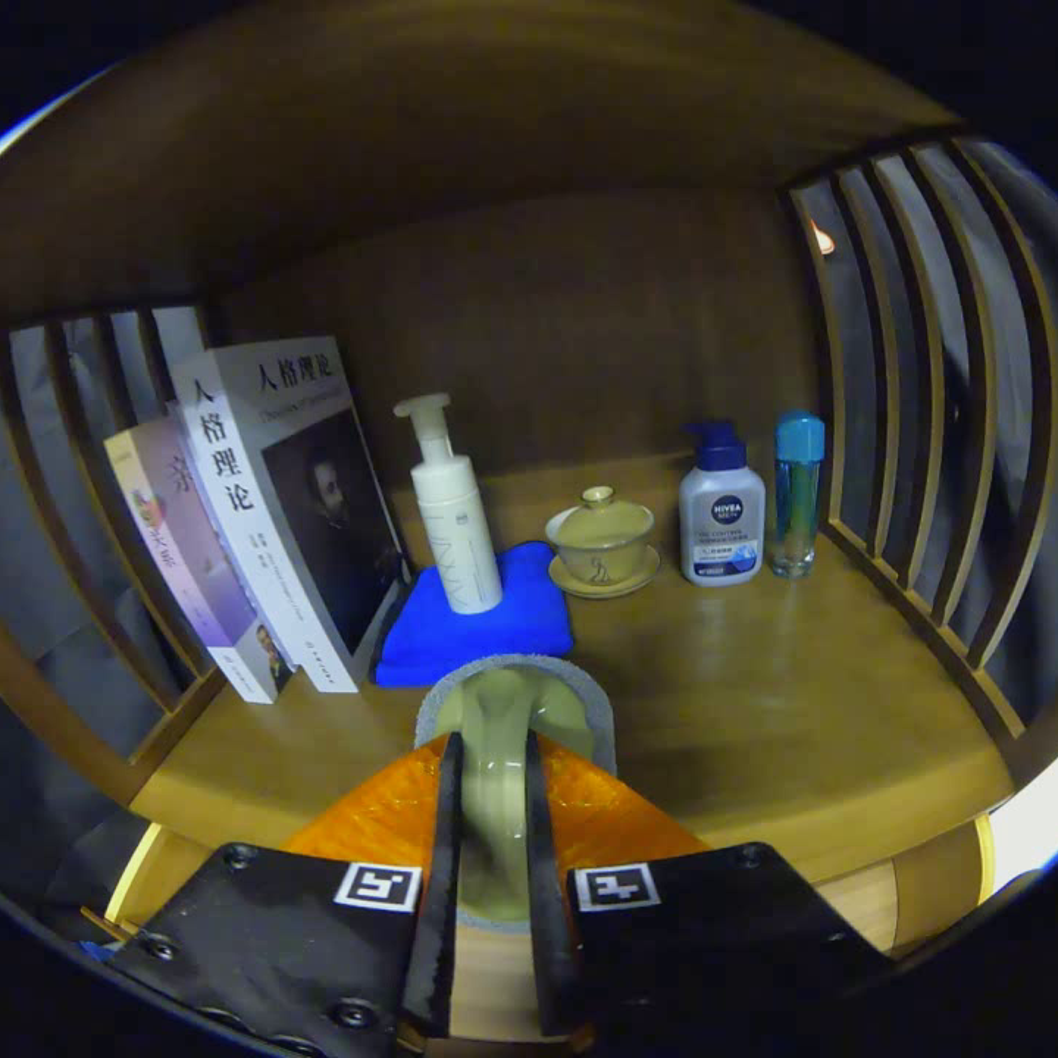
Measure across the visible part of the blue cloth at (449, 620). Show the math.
Actual span ≈ 13.1 cm
Endpoints: (387, 634), (562, 595)
Apparent span = sqrt((562 - 387)^2 + (634 - 595)^2) = 179 px
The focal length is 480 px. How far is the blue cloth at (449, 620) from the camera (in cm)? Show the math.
Distance = focal length * actual span / apparent span = 480 * 13.1 / 179 = 35.1 cm
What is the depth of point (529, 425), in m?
0.39
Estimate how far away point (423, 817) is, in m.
0.09
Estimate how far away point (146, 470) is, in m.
0.23
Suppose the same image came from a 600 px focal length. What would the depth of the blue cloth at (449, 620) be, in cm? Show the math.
Distance = focal length * actual span / apparent span = 600 * 13.1 / 179 = 43.9 cm
